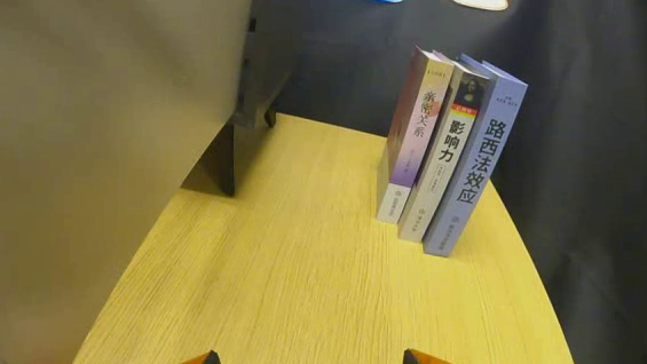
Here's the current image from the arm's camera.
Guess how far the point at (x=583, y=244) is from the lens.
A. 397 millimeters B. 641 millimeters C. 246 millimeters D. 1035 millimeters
B
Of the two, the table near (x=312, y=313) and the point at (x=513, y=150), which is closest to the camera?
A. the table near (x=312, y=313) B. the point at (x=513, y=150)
A
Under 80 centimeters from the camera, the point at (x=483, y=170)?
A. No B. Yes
B
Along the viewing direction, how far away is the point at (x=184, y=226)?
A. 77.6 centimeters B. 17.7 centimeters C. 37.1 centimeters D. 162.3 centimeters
C
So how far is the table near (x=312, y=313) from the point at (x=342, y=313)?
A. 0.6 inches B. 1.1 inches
B
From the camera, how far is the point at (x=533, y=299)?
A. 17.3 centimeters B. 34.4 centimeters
B
